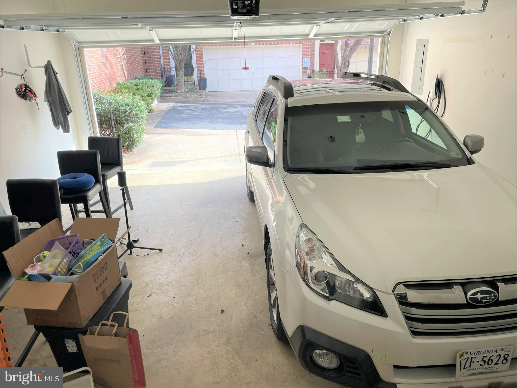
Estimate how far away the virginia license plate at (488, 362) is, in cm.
187.6
